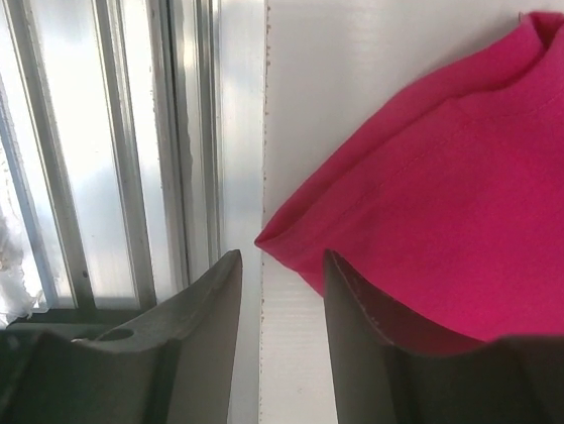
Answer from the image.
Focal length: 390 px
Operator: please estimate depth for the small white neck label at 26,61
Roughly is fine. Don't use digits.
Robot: small white neck label not found
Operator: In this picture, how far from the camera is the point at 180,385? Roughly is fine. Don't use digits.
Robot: six centimetres
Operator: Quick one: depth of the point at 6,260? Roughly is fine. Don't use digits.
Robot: seventeen centimetres
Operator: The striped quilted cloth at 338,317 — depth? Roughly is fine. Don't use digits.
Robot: not in frame
